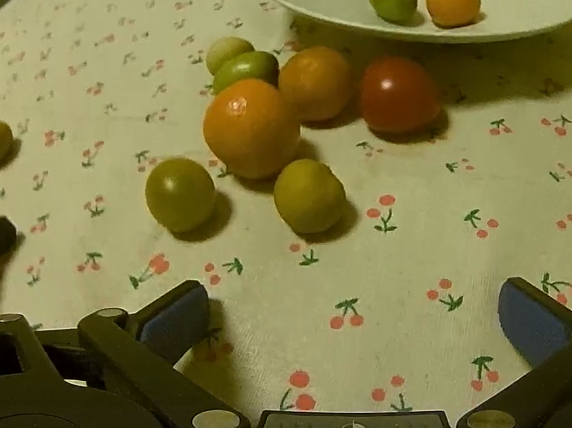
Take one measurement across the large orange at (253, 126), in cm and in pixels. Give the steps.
Actual size ≈ 3.5 cm
Opposite edges: (219, 158), (284, 100)
Size in the image = sqrt((284 - 219)^2 + (158 - 100)^2) = 87 px
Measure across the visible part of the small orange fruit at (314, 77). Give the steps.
Actual size ≈ 3.5 cm
Opposite edges: (298, 52), (338, 113)
Size in the image = sqrt((338 - 298)^2 + (113 - 52)^2) = 73 px
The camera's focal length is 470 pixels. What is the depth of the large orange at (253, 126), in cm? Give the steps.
Depth = focal length * actual size / size in the image = 470 * 3.5 / 87 = 18.9 cm
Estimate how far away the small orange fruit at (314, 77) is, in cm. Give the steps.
Depth = focal length * actual size / size in the image = 470 * 3.5 / 73 = 22.5 cm
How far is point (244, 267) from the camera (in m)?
0.164
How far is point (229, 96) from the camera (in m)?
0.183
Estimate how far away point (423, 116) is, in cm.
20.4
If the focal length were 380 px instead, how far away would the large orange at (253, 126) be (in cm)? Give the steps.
Depth = focal length * actual size / size in the image = 380 * 3.5 / 87 = 15.3 cm
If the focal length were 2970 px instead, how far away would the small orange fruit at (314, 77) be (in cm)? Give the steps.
Depth = focal length * actual size / size in the image = 2970 * 3.5 / 73 = 142.4 cm
